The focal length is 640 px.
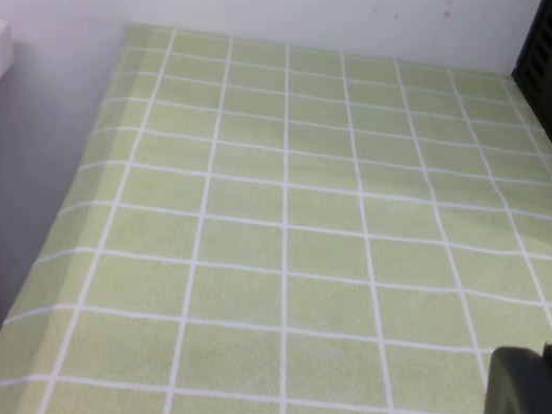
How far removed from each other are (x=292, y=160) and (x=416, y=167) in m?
0.08

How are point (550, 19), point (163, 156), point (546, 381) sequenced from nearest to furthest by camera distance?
1. point (546, 381)
2. point (163, 156)
3. point (550, 19)

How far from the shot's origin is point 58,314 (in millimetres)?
287

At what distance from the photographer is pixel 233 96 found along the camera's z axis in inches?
18.50

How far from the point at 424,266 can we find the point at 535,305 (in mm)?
60

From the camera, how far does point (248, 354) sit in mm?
283

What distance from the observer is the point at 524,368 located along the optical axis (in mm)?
101

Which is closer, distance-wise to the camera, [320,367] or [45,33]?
[320,367]

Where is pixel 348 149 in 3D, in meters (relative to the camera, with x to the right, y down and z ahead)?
(0.049, -0.039, 0.434)

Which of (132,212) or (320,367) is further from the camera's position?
(132,212)

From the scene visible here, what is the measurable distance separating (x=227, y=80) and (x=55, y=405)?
0.974ft

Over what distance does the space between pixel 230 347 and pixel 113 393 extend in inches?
2.11

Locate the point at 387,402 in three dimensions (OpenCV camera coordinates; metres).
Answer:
(0.048, 0.085, 0.274)

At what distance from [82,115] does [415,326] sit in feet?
1.34

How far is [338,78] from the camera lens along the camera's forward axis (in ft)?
1.69

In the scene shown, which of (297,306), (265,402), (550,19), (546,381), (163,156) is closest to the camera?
(546,381)

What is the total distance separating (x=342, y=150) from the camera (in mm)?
431

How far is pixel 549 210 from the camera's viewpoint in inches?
16.05

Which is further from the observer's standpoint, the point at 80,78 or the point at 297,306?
the point at 80,78

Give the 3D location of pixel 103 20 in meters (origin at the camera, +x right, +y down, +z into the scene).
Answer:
(-0.143, -0.155, 0.549)

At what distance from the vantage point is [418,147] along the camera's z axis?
0.45m

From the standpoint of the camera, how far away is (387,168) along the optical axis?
1.382 ft

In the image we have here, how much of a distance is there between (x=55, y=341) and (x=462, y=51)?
1.391ft
